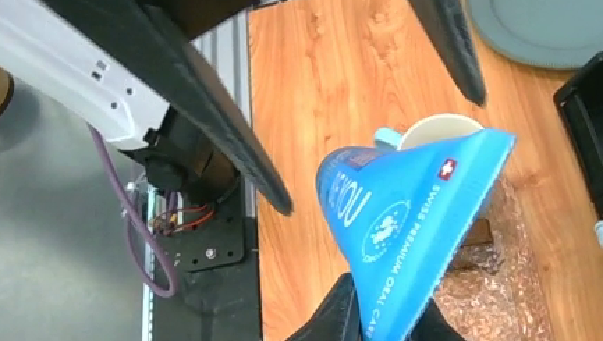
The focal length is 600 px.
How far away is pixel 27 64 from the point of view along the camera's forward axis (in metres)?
0.483

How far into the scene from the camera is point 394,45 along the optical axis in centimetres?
70.2

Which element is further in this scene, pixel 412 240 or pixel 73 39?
pixel 73 39

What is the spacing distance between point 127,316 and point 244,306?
13.3 cm

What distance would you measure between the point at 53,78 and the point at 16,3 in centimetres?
5.7

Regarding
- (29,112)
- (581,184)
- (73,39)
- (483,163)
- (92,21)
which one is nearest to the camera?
(483,163)

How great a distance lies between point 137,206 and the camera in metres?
0.716

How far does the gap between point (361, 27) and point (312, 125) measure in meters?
0.143

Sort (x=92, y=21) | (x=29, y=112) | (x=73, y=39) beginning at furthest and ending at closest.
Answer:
(x=29, y=112) → (x=73, y=39) → (x=92, y=21)

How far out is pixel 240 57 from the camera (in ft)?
2.532

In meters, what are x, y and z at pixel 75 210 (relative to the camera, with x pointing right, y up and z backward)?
(-0.262, -0.050, -0.742)

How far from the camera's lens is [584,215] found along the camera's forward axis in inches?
21.09

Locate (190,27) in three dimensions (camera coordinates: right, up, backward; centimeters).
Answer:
(-3.9, 5.2, -23.0)

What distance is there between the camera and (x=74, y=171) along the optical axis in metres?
0.771

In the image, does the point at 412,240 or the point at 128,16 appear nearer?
the point at 412,240

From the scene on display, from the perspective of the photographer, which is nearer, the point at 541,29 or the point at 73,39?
the point at 73,39

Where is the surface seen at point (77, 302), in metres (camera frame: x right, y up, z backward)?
(-0.243, -0.146, -0.680)

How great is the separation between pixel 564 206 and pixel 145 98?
1.298 feet

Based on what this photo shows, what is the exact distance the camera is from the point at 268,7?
799 mm

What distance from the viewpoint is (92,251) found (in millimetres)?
705

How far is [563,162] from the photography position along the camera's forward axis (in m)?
0.568

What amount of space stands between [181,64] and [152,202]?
0.543 m

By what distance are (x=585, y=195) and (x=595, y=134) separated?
0.060 meters
